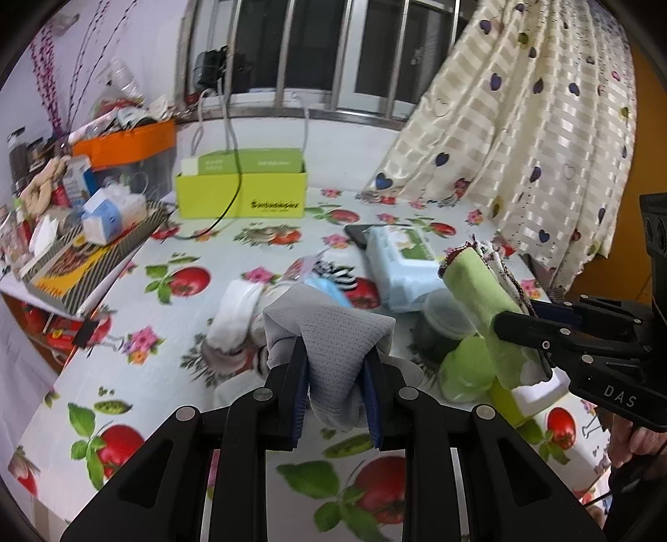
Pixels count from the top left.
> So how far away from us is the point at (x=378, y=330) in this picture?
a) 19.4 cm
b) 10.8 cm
b) 10.8 cm
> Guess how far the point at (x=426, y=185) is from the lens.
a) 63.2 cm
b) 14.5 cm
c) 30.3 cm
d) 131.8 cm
a) 63.2 cm
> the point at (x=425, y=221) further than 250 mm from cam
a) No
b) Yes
b) Yes
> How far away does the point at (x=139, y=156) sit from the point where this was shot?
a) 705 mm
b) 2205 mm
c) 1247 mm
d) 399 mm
d) 399 mm
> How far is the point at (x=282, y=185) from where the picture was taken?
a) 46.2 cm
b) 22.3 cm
a) 46.2 cm
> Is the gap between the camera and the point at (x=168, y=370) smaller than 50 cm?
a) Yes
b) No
a) Yes
